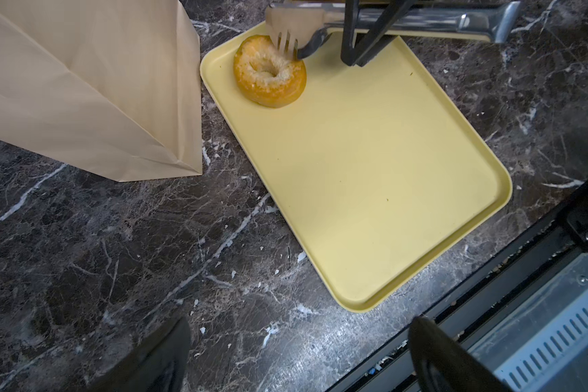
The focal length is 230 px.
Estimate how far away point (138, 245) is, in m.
0.292
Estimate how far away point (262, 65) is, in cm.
31.2
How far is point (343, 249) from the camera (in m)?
0.285
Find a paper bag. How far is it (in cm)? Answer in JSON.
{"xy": [89, 91], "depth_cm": 14.8}
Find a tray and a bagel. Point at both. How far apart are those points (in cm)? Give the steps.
Tray: at (383, 177), depth ≈ 30.5 cm
Bagel: at (270, 77), depth ≈ 30.8 cm
Difference across the image ≈ 19.7 cm
Depth difference = 30.8 − 30.5 = 0.3 cm
Straight-line distance = √(difference across the image² + depth difference²) = √(19.7² + 0.3²) = 19.7 cm
